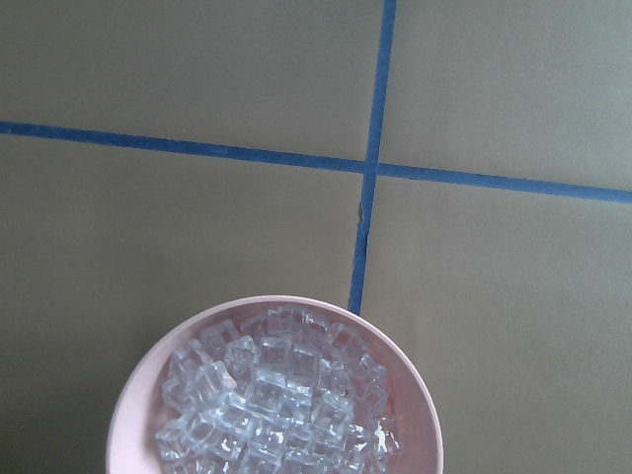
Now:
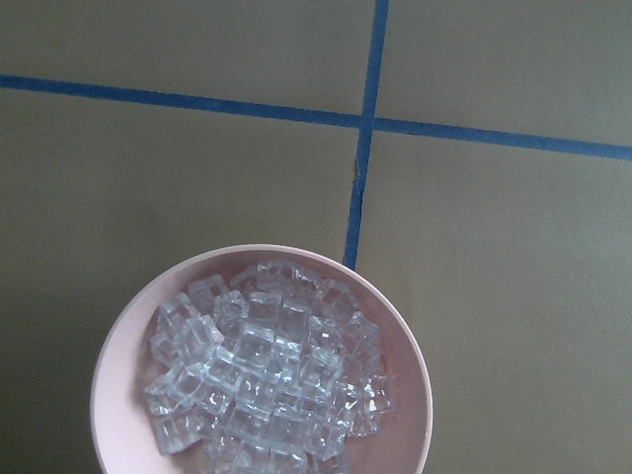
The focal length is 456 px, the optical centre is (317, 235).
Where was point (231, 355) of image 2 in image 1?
[243, 401]
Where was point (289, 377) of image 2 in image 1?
[301, 422]
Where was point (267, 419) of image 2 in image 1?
[278, 463]
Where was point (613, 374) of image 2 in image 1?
[611, 409]
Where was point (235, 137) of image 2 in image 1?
[243, 182]
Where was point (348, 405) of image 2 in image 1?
[357, 447]
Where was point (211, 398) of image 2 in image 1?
[224, 444]
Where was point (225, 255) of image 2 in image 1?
[240, 305]
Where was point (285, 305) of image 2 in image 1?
[296, 349]
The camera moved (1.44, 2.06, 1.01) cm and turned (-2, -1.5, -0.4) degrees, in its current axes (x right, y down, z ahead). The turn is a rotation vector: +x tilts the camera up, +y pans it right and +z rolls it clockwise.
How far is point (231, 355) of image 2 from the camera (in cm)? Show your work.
Match in image 1: (243, 401)
Lens distortion: small
Without the rotation = (243, 401) rotated by (2, 1.5, 0.4) degrees = (255, 382)
Shift in y = 382 - 355 = 27 px
Pixels from centre = 382 - 235 = 147 px
Depth = (focal length · move down - pixels from centre · move ahead) / shift = (456 · 2.06 - 147 · 1.01) / 27 = (939.36 - 148.47) / 27 = 790.89 / 27 = 29.3 cm
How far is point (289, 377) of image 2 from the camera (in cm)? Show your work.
Match in image 1: (301, 422)
Lens distortion: small
Without the rotation = (301, 422) rotated by (2, 1.5, 0.4) degrees = (312, 403)
Shift in y = 403 - 377 = 26 px
Pixels from centre = 403 - 235 = 168 px
Depth = (focal length · move down - pixels from centre · move ahead) / shift = (456 · 2.06 - 168 · 1.01) / 26 = (939.36 - 169.68) / 26 = 769.68 / 26 = 29.6 cm
